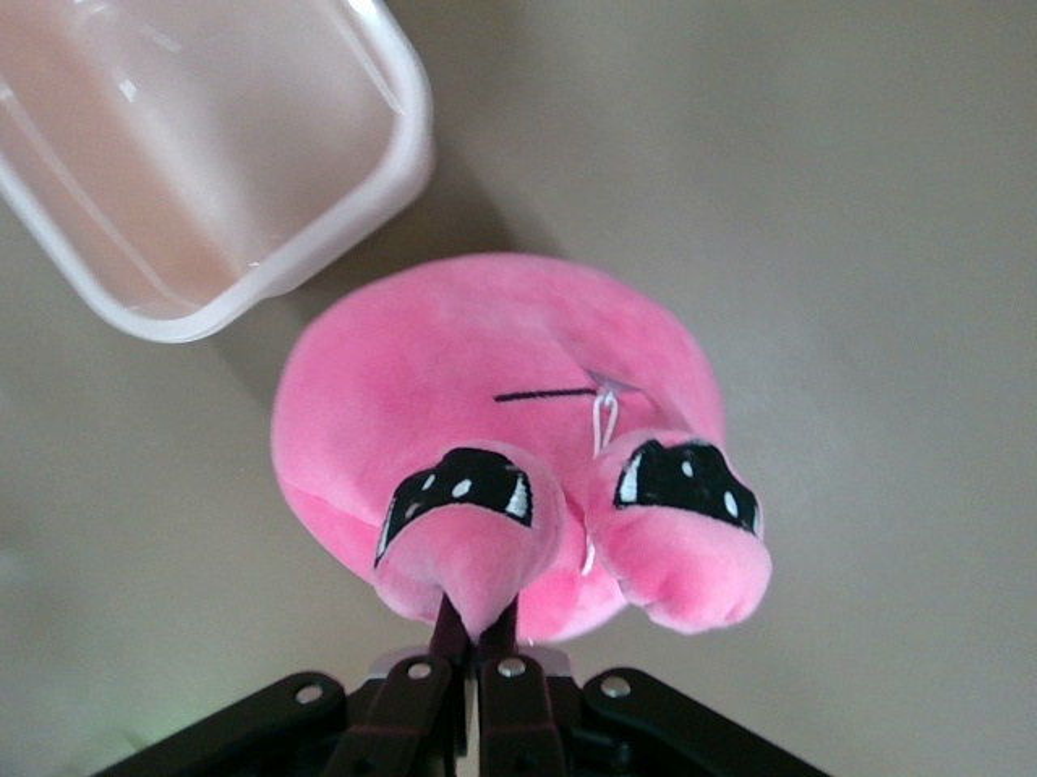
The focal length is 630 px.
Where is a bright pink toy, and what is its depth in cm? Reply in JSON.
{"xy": [498, 421], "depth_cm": 19.8}
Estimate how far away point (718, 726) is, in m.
0.099
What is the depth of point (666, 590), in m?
0.158
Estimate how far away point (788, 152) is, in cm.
44.9
